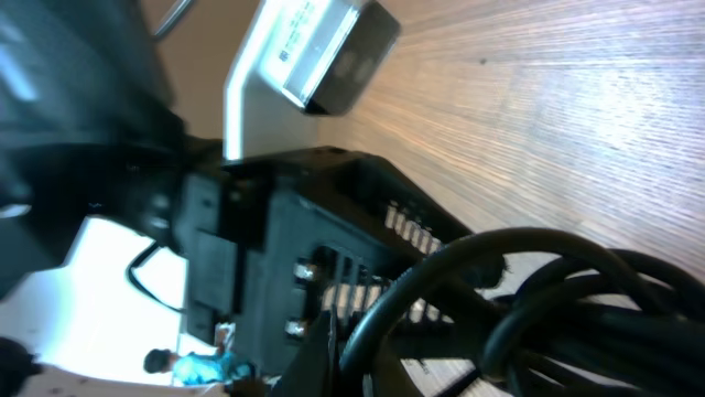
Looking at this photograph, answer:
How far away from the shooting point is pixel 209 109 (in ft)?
2.666

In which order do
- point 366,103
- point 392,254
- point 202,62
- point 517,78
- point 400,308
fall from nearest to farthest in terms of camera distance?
point 400,308 < point 392,254 < point 517,78 < point 366,103 < point 202,62

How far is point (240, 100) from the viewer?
0.119m

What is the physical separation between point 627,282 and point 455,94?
0.963ft

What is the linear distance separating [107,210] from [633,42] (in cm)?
29.6

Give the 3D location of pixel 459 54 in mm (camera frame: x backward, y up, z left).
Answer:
(-357, 143, -111)

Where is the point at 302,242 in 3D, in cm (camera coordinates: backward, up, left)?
(-10.9, -1.4, 1.4)

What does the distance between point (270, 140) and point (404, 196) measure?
0.063 metres

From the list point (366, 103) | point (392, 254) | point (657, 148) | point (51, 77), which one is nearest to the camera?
point (392, 254)

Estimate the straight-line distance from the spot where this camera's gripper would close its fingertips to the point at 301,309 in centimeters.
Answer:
2.3

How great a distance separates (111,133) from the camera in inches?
5.62

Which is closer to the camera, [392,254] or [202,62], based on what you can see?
[392,254]

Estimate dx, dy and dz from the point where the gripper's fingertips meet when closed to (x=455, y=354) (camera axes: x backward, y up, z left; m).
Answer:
(-0.009, -0.011, -0.031)

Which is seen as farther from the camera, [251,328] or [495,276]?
[495,276]

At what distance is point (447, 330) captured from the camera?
102 millimetres

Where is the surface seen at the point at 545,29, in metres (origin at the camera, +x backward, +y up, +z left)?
(-0.264, 0.125, -0.147)

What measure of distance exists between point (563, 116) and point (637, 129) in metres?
0.049

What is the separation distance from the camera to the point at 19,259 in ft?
0.527

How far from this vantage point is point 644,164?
191 millimetres

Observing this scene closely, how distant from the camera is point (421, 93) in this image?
0.416 m

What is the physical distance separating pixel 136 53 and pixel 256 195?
3.05 inches

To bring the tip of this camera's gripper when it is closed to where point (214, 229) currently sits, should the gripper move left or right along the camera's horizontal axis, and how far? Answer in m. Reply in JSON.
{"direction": "left", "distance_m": 0.043}

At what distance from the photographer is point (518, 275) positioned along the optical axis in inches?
10.10

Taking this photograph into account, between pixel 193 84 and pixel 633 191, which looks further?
pixel 193 84

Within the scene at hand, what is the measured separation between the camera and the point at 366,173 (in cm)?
16.3

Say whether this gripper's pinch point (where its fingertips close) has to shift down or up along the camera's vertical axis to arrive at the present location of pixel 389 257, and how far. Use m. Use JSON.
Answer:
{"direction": "up", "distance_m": 0.017}

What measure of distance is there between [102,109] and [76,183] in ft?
0.168
